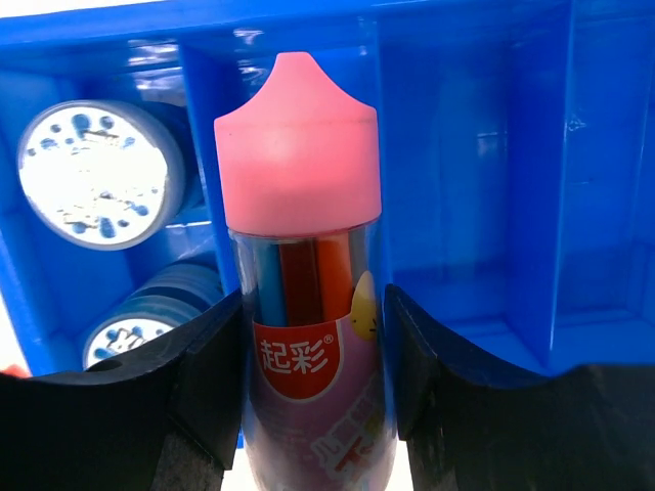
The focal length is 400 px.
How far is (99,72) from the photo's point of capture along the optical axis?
0.205m

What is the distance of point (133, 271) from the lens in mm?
254

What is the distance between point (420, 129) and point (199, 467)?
0.204 meters

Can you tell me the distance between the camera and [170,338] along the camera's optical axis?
93mm

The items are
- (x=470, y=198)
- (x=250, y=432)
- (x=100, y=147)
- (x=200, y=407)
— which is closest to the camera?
(x=200, y=407)

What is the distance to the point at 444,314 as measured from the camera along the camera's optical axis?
271 mm

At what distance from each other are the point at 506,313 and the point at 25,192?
0.271 meters

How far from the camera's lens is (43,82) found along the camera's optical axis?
0.195m

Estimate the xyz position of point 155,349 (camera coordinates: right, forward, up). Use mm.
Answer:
(-39, 86, -23)

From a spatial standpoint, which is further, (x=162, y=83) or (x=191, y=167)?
(x=162, y=83)

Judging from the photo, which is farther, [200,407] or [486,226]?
[486,226]

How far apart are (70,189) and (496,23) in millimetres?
207

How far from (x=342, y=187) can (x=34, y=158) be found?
0.468ft

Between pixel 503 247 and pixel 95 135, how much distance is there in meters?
0.230

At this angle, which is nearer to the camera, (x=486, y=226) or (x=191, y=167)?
(x=191, y=167)

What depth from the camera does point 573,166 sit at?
0.243m

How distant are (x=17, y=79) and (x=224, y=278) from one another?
0.128 m

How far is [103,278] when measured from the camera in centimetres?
22.5

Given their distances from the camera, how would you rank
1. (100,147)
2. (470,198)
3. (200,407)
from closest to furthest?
(200,407), (100,147), (470,198)

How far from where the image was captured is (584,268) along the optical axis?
0.262m

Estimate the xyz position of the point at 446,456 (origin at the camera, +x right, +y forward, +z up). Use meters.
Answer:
(0.018, 0.065, -0.035)

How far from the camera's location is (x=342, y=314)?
4.10 inches

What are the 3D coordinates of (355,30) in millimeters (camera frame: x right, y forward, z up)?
(8, 171, 91)

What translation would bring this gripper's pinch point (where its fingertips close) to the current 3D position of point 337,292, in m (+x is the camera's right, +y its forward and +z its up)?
(0.006, -0.046, 0.006)

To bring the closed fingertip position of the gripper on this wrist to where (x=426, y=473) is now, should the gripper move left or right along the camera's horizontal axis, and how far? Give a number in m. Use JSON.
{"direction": "right", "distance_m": 0.024}

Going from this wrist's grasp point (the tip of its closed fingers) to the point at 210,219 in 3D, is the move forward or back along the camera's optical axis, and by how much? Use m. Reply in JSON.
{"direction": "forward", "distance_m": 0.037}

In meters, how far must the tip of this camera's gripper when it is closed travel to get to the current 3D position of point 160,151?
0.089
